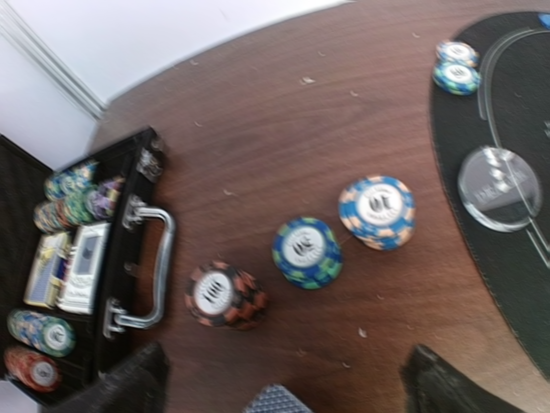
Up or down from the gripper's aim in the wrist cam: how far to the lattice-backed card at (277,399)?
Down by 65 millimetres
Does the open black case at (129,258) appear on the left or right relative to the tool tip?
Left
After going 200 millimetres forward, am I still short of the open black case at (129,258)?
No
